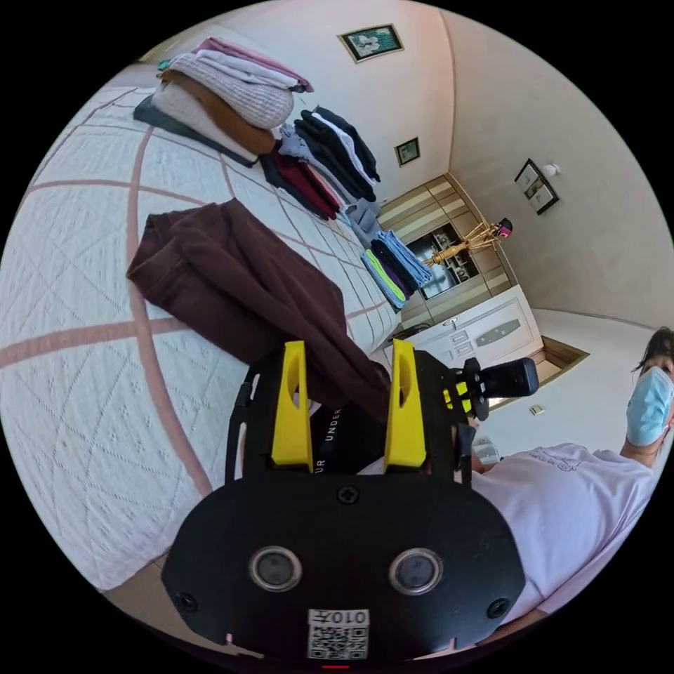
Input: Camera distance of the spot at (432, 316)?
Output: 3853 mm.
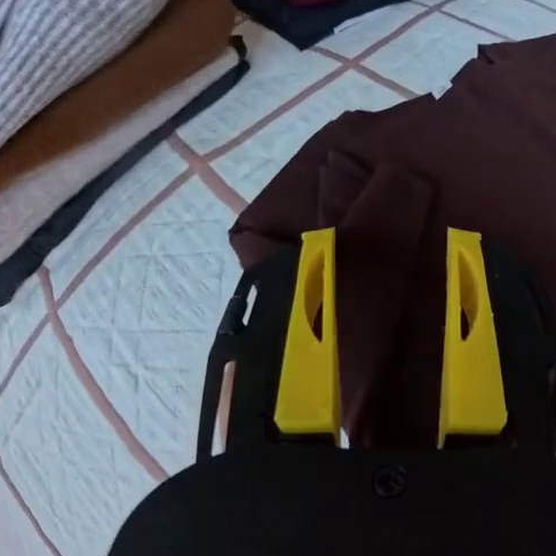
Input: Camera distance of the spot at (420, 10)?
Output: 322 mm.
